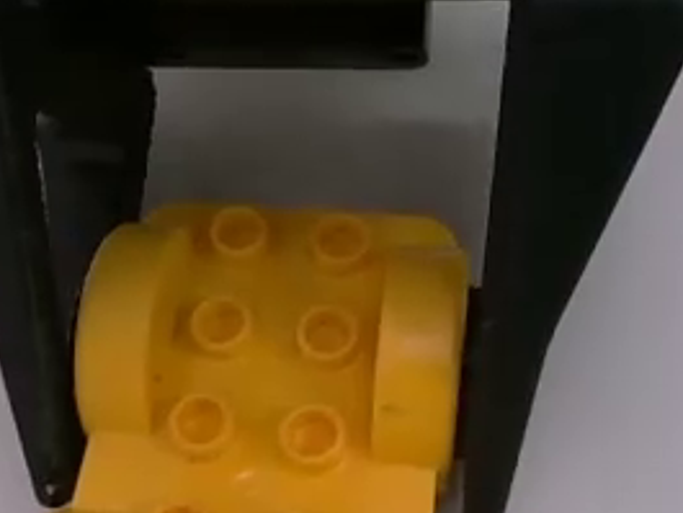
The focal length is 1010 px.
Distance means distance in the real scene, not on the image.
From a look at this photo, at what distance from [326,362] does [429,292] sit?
0.018 meters

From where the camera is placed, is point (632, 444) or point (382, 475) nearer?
point (382, 475)

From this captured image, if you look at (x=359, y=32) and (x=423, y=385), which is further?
(x=359, y=32)

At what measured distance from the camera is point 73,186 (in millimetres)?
153

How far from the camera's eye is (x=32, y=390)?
0.144m

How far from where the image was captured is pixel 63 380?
146mm

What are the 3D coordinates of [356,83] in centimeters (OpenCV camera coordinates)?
(0.3, -3.4, 20.4)

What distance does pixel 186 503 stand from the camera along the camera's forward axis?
13.9 cm

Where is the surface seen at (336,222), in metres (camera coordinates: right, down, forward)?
(-0.001, -0.005, 0.158)

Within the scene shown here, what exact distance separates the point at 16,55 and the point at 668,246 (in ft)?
0.381

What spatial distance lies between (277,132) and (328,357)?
6.6 centimetres

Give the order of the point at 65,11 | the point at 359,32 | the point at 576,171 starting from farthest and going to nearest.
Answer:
the point at 359,32
the point at 65,11
the point at 576,171

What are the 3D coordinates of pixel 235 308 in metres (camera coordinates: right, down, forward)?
(-0.016, 0.008, 0.152)

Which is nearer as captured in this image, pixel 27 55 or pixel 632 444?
pixel 27 55

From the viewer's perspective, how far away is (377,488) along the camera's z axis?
5.52 inches

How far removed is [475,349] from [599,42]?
0.044 metres

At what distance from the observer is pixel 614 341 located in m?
0.174

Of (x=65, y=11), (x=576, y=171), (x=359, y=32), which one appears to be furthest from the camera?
(x=359, y=32)

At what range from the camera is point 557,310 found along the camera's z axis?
0.414 ft

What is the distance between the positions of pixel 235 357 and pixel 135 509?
2.7 cm

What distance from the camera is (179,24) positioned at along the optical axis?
0.523 ft

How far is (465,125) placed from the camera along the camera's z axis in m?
0.199
